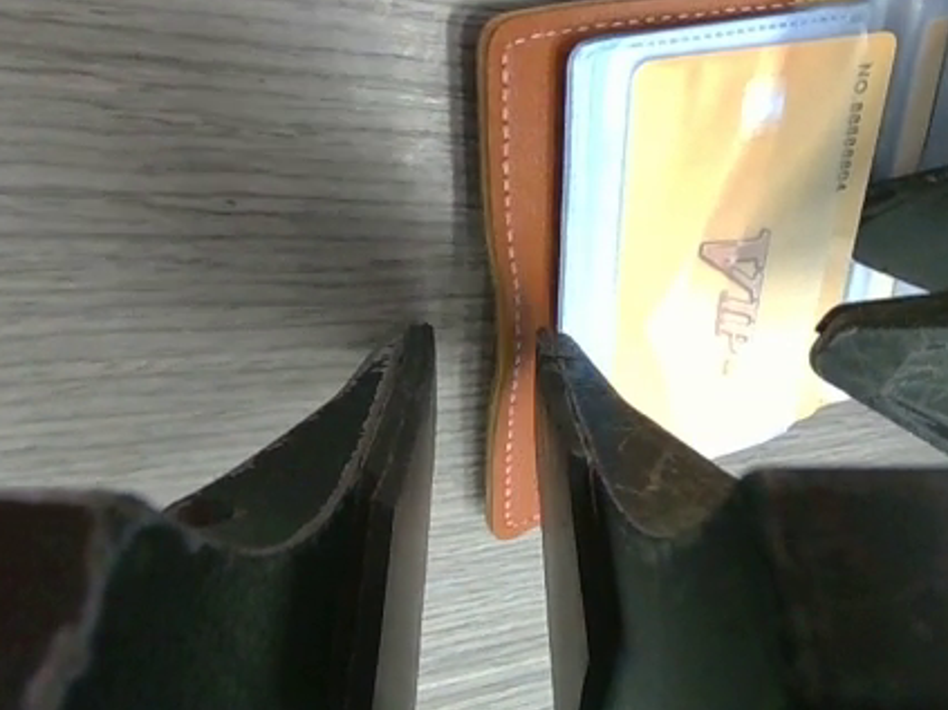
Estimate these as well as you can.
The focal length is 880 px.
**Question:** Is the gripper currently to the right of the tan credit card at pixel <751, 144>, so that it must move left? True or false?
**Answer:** false

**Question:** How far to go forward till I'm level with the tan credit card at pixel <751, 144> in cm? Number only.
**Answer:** 2.8

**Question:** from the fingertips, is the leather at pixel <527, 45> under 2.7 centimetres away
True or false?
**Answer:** false

